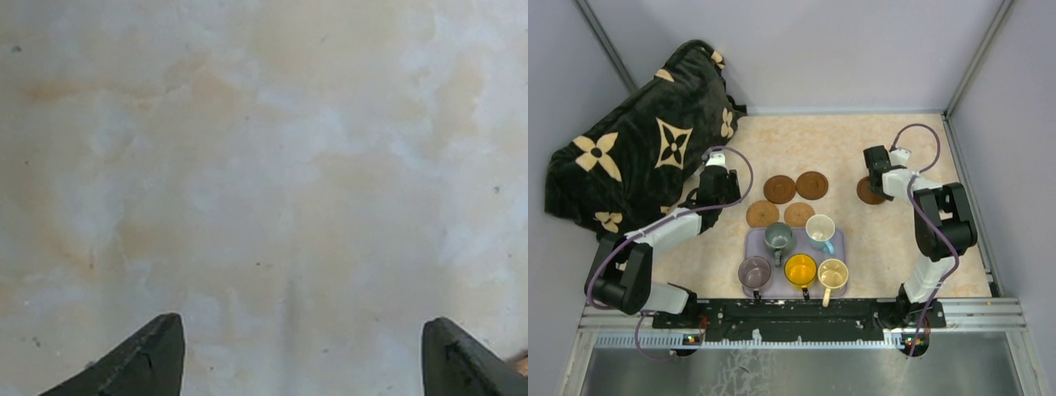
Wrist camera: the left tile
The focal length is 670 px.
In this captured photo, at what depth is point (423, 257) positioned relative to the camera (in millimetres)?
218

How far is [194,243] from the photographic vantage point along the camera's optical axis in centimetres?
22.0

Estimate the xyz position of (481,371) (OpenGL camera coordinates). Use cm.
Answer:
(3.6, -2.8, -10.5)

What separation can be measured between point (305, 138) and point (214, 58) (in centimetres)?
4.1

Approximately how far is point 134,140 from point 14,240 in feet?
0.168

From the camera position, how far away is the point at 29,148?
22.6 centimetres

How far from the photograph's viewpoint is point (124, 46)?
0.232m

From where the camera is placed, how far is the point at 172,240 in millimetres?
220

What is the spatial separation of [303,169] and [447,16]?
0.242 feet

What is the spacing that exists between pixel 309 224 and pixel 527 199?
0.243 feet

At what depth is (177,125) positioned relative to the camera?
0.227m

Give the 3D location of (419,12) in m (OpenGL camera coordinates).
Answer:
(0.054, 0.064, -0.232)

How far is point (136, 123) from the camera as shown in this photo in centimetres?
22.7

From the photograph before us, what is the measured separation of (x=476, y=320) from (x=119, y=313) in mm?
117

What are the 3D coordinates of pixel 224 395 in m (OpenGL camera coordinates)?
(-0.013, -0.064, -0.211)

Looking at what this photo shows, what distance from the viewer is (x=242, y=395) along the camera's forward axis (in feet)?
0.693

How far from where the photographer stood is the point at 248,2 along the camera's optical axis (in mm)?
234

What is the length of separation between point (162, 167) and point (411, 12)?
10.1 centimetres
